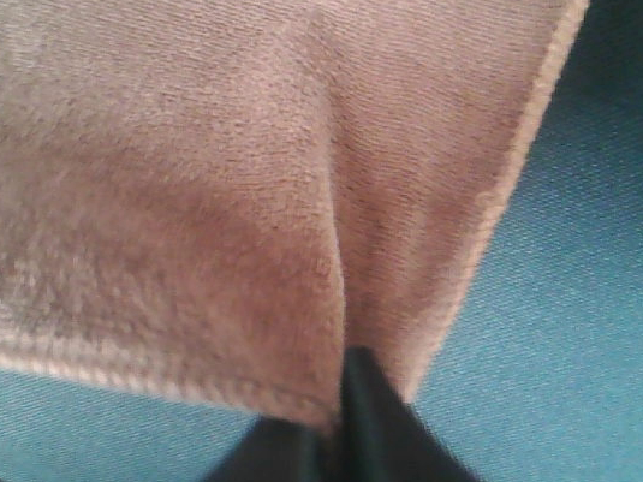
1. Please tell me the depth of pixel x=114, y=406 as seen from the camera. Reply in plain English.
The range from the camera to pixel x=114, y=406 is 10.7 inches.
2. For this image, determine the depth of pixel x=559, y=430. Reply in plain English.
The range from the camera to pixel x=559, y=430 is 9.6 inches.
3. As seen in the photo, which lies farther from the camera: pixel x=465, y=316 or pixel x=221, y=441? Reply in plain English.
In this photo, of pixel x=465, y=316 and pixel x=221, y=441, the more distant one is pixel x=221, y=441.
4. quick check: pixel x=533, y=385 or pixel x=508, y=207 closer to cam? Reply in plain English.
Of pixel x=533, y=385 and pixel x=508, y=207, nearest the camera position is pixel x=508, y=207.
